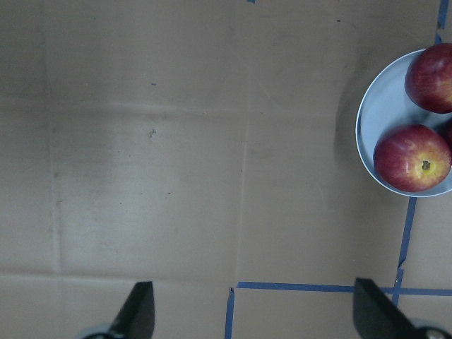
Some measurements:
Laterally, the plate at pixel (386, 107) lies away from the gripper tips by 18.6 cm to the right.
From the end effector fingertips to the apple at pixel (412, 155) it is 28.7 cm.
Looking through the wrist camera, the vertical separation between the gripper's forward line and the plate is 11.0 cm up.
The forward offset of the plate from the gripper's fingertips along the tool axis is 26.6 cm.
